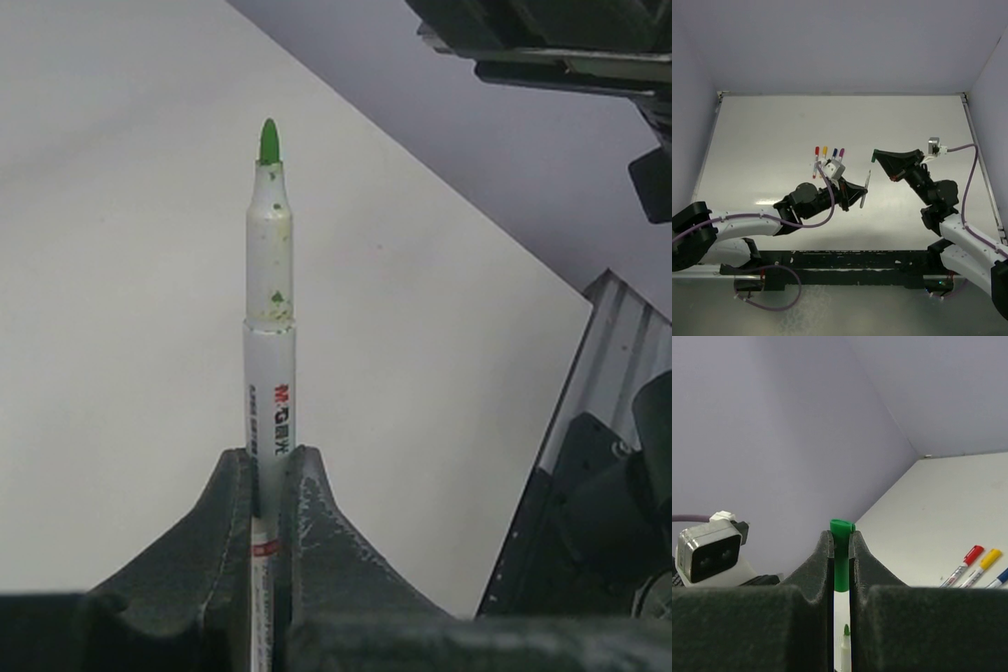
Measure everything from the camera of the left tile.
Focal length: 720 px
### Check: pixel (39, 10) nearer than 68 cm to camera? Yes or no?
Yes.

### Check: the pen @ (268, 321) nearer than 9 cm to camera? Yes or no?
No.

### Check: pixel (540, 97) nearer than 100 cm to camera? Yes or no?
Yes.

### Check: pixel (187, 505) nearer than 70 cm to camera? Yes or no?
Yes.

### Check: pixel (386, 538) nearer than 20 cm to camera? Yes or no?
No.

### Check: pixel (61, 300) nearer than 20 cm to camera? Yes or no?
No.

